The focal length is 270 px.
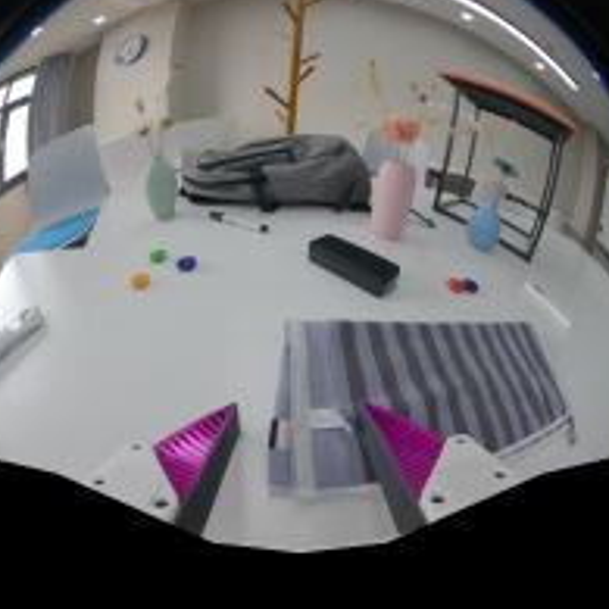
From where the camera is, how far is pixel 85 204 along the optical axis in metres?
0.775

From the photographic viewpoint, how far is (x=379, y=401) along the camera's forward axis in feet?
0.703

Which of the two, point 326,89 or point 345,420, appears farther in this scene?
point 326,89

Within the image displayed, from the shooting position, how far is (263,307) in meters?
0.313

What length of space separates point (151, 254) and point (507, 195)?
2849mm

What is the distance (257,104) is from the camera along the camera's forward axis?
2.008 metres

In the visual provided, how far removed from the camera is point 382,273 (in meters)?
0.339

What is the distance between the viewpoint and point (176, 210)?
0.571 meters

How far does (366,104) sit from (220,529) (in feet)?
9.277

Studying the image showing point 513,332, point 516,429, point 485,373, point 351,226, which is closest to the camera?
point 516,429

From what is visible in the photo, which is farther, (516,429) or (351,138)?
(351,138)

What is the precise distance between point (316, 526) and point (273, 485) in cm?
4.3

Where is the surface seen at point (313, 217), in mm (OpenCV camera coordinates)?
(21, -188, 568)

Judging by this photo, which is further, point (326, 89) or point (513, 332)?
point (326, 89)

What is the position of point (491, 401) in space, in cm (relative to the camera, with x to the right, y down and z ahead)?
(18.5, 9.5, 20.9)

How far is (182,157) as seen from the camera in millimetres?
1248

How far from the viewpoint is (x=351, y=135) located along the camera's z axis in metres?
2.225

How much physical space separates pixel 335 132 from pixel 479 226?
2.239 m

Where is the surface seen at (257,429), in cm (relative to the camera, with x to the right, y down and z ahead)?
(-3.6, 9.7, 19.5)

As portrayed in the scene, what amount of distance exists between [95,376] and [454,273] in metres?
0.536

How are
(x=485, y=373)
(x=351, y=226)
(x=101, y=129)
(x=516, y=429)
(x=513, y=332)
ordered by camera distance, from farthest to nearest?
1. (x=101, y=129)
2. (x=351, y=226)
3. (x=513, y=332)
4. (x=485, y=373)
5. (x=516, y=429)

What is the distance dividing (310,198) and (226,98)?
2.305m

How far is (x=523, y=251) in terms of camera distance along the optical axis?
554 millimetres
